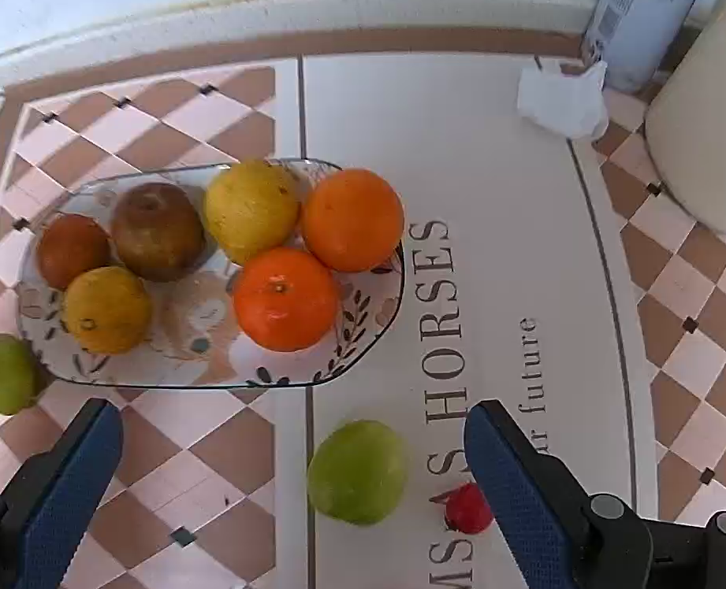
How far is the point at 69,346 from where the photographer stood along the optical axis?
0.297 meters

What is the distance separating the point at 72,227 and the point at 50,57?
246 millimetres

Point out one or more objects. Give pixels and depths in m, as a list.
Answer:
- patterned oval plate (374, 326): 0.298 m
- crumpled tissue (564, 101): 0.376 m

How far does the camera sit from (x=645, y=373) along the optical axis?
0.316 metres

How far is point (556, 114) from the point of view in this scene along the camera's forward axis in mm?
374

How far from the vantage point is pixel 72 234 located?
27.8 centimetres

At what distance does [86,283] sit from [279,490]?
0.581 ft

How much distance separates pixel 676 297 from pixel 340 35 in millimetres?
374

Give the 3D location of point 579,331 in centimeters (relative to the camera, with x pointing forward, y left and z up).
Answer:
(32.6, -15.7, -2.7)

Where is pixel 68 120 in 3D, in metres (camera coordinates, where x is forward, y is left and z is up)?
(0.379, 0.274, 0.165)

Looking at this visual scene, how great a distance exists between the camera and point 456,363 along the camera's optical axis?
318mm

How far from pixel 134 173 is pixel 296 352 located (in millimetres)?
206

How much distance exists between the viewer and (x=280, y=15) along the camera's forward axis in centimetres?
38.6

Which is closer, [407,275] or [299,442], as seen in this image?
[299,442]

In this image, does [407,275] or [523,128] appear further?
[523,128]

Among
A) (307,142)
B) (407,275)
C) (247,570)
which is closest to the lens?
(247,570)

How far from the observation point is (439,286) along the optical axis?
33.4 cm

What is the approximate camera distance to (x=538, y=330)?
0.326 metres
